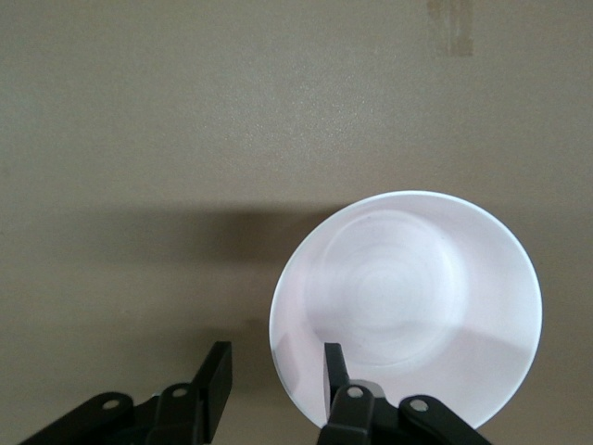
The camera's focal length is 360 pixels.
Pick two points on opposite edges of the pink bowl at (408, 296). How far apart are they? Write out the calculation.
Real size ≈ 11.8 cm
Opposite edges: (271, 308), (542, 310)
Size in pixels = √((542 − 271)² + (310 − 308)²) = 271 px
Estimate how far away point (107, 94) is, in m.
0.177
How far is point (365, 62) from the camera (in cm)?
17.9
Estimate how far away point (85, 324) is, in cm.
19.4
